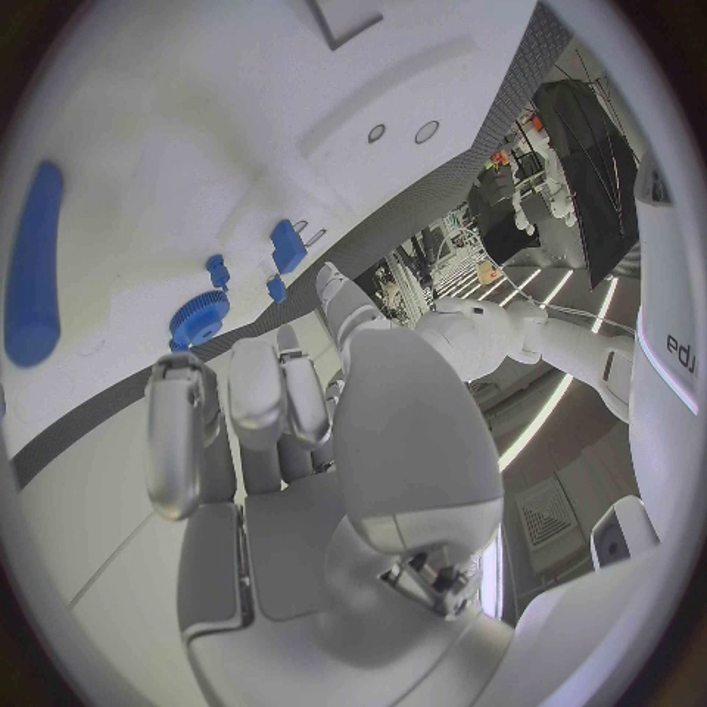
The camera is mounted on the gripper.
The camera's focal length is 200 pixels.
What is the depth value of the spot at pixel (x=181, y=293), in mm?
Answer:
Roughly 119 millimetres.
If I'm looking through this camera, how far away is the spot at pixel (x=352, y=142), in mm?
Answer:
Roughly 92 millimetres.
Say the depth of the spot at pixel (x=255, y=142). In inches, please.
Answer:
Roughly 2.5 inches.
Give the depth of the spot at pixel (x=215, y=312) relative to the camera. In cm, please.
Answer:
Roughly 16.1 centimetres.
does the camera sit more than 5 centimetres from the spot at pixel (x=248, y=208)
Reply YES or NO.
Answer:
YES.
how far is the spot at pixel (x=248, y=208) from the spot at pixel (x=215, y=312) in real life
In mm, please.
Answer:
Roughly 98 millimetres.
